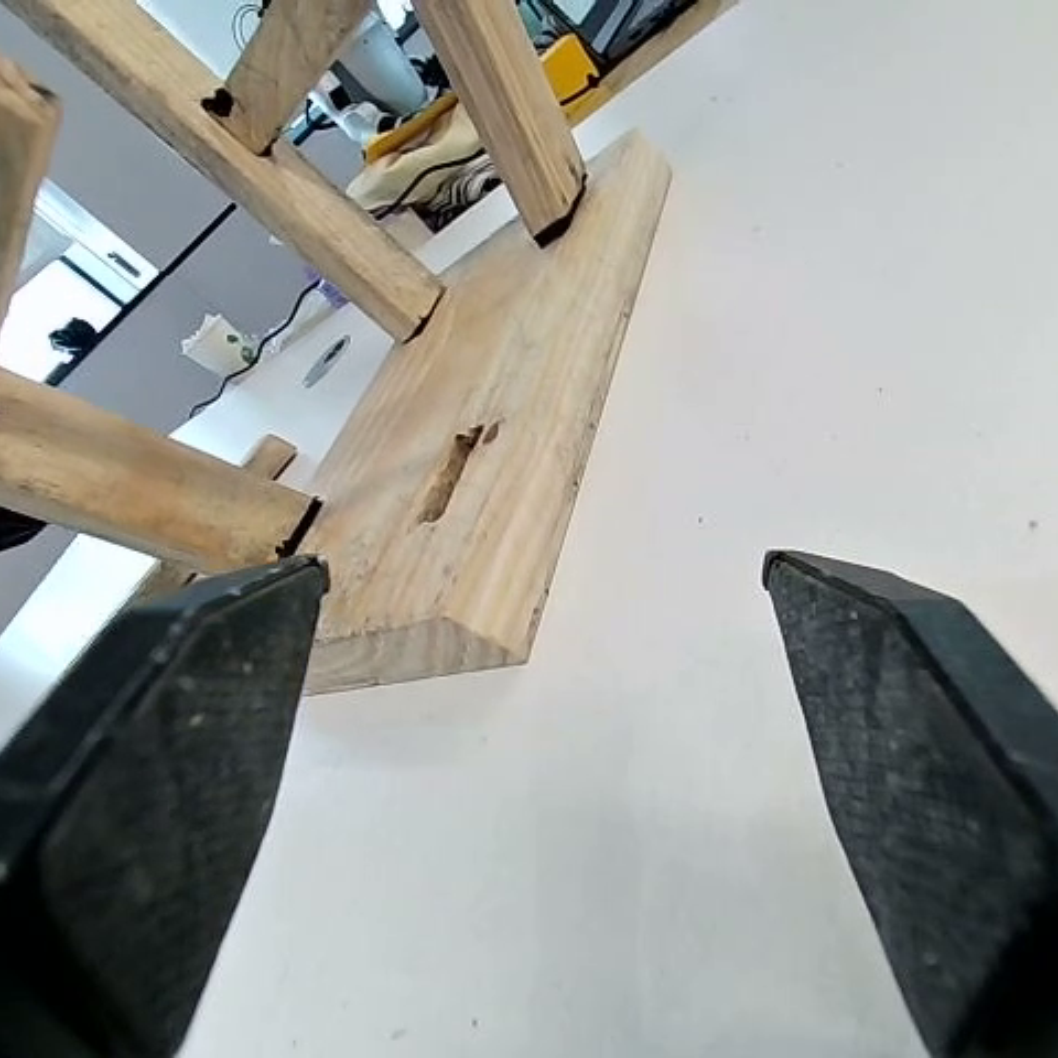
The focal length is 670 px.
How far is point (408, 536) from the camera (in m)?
0.204
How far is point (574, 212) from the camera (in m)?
0.289
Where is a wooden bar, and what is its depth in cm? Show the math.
Location: (481, 42)
Edges: (474, 125), (548, 86)
Size in pixels = √((548 - 474)² + (125 - 86)²) = 84 px
Physical size ≈ 3.4 cm
Depth = focal length · physical size / size in pixels = 670 · 3.4 / 84 = 27.1 cm
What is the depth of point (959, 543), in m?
0.116
